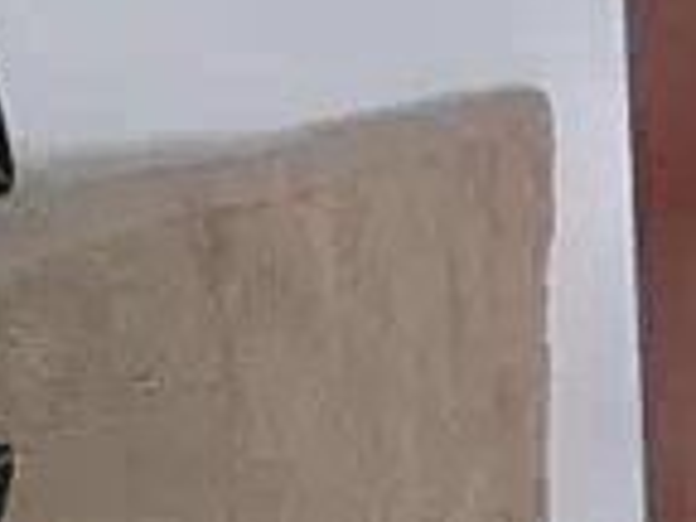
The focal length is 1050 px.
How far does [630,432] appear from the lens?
554mm

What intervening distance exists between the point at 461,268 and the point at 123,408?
0.537 ft

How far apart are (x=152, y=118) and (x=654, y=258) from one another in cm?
225.4

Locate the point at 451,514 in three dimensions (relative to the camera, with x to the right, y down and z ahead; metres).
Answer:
(0.044, 0.108, 0.440)

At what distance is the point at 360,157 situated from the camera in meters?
0.367

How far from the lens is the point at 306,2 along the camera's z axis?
34.2 centimetres

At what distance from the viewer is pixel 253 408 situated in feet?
1.131

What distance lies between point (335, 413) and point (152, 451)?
8.1 cm

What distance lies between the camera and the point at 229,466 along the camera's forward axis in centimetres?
33.9

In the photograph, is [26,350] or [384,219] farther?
[384,219]

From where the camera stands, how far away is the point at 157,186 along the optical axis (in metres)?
0.308

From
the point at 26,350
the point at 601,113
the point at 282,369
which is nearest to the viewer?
the point at 26,350

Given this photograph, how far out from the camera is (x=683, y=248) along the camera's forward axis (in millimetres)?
2541

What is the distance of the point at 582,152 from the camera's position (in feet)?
1.557

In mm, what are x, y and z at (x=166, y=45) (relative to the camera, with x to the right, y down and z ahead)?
(-52, -61, 306)

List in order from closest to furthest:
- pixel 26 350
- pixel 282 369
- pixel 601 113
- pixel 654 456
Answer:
pixel 26 350 < pixel 282 369 < pixel 601 113 < pixel 654 456

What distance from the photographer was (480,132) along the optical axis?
415 millimetres

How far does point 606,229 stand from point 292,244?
21.2 centimetres

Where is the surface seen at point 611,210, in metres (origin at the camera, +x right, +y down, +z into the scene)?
(0.127, -0.024, 0.502)

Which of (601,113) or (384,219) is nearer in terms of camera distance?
(384,219)

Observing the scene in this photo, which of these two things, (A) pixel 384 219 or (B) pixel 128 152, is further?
(A) pixel 384 219

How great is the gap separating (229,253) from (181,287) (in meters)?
0.020
